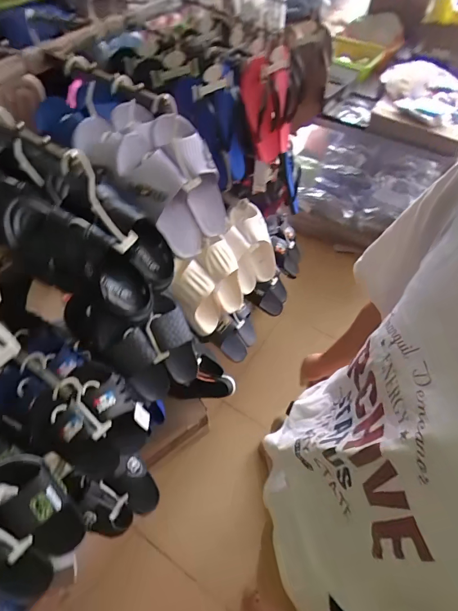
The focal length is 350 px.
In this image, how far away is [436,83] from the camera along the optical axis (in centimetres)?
147.2

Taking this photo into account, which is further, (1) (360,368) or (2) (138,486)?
(2) (138,486)

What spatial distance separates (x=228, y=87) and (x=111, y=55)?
27.7 centimetres

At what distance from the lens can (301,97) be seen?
0.938 metres

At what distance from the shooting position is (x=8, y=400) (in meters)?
0.706

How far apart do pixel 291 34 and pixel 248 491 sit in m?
1.565

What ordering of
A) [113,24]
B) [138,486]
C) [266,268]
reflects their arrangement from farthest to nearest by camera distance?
[266,268] > [138,486] > [113,24]

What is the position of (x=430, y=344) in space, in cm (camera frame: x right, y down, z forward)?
(16.1, 3.1, 28.0)

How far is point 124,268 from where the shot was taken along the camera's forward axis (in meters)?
0.597

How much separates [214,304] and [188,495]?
89.0 cm

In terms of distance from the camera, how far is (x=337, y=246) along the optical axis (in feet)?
6.702

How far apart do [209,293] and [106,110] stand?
46.1 centimetres

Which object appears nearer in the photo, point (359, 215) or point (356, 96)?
point (356, 96)

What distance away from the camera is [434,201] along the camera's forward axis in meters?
0.344

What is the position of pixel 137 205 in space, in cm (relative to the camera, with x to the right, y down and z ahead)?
(-16.3, -17.8, 61.9)

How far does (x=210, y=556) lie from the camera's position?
4.304ft

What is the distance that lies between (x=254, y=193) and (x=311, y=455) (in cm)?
83.4

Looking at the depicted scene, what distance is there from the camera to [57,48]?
727 millimetres

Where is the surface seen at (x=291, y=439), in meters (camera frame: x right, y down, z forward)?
(0.089, 0.192, 0.499)

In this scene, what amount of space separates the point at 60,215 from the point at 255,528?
139.4 cm

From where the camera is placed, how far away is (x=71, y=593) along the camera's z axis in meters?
1.117

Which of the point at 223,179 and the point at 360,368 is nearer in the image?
the point at 360,368

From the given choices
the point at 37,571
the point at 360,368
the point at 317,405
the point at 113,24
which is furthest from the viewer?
the point at 113,24
